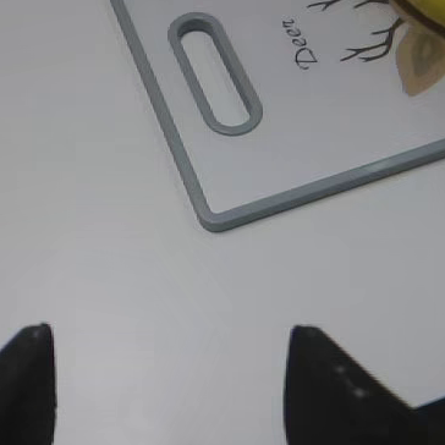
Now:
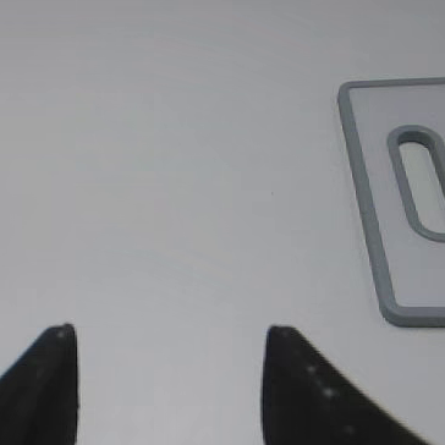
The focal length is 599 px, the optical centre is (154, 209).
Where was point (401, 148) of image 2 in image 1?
[183, 42]
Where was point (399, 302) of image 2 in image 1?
[213, 210]
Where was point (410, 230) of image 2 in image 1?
[208, 130]
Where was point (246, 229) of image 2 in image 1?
[50, 175]
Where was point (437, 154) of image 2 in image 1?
[218, 40]
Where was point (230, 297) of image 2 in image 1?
[53, 256]
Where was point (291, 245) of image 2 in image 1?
[100, 179]
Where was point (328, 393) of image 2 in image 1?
on the gripper
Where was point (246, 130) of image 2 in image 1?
[22, 60]
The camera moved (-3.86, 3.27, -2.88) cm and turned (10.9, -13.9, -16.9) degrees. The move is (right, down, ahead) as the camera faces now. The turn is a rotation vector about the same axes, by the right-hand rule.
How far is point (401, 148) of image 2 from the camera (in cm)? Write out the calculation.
In image 1: (183, 42)
Lens distortion: small
Corrected for the turn = (183, 42) rotated by (-10.9, 13.9, 16.9) degrees = (361, 191)
Shift in y = 191 - 148 = 43 px
Pixels from centre = 191 - 209 = -18 px
Depth = (focal length * move down - pixels from centre * move ahead) / shift = (599 * 3.27 - (-18) * (-2.88)) / 43 = (1958.73 - 51.84) / 43 = 1906.89 / 43 = 44.3 cm
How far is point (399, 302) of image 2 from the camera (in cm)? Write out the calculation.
In image 1: (213, 210)
Lens distortion: small
Corrected for the turn = (213, 210) rotated by (-10.9, 13.9, 16.9) degrees = (347, 369)
Shift in y = 369 - 302 = 67 px
Pixels from centre = 369 - 209 = 160 px
Depth = (focal length * move down - pixels from centre * move ahead) / shift = (599 * 3.27 - 160 * (-2.88)) / 67 = (1958.73 - (-460.8)) / 67 = 2419.53 / 67 = 36.1 cm
